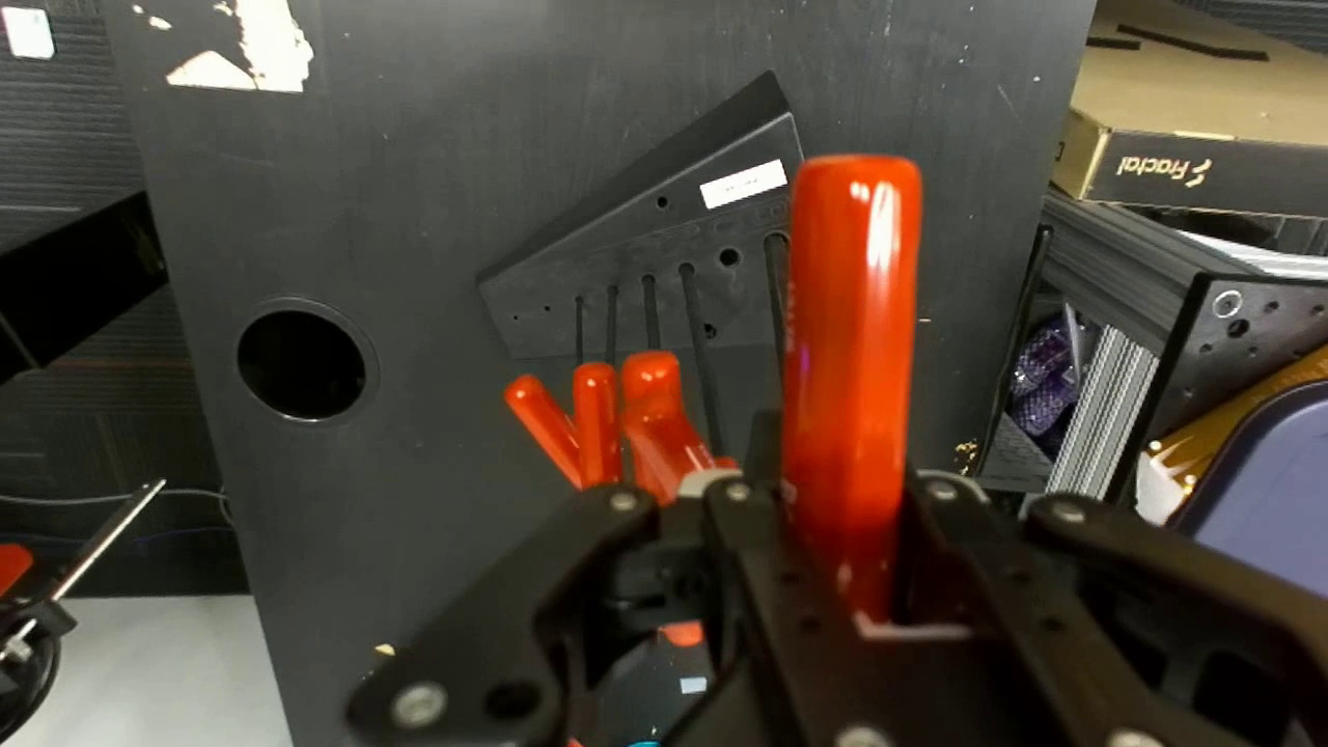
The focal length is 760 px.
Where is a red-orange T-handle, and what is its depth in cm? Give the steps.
Position in the image: (855, 190)
Edges: (785, 383), (909, 390)
Size in pixels = √((909 - 785)² + (390 - 383)²) = 124 px
Actual size ≈ 2.0 cm
Distance from the camera = focal length × actual size / size in pixels = 760 × 2.0 / 124 = 12.3 cm
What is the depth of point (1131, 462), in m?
0.43
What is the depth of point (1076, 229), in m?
0.49
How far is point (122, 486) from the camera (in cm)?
134.5
